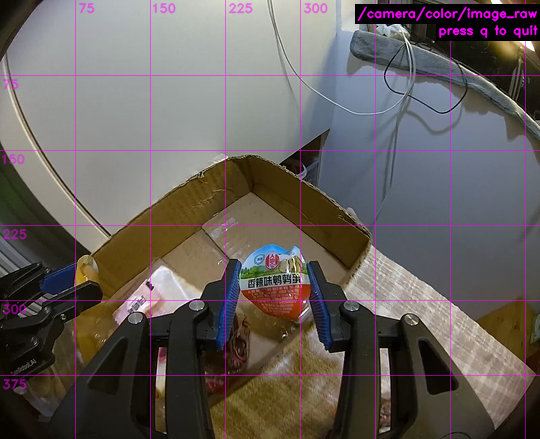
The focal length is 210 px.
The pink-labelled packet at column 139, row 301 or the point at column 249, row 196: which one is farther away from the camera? the point at column 249, row 196
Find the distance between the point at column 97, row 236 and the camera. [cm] 22.3 centimeters
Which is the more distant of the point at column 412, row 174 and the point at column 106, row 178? the point at column 412, row 174
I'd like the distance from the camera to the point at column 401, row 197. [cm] 53.8 centimeters
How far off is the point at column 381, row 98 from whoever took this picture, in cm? 40.9 centimeters
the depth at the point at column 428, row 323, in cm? 14.4 centimeters
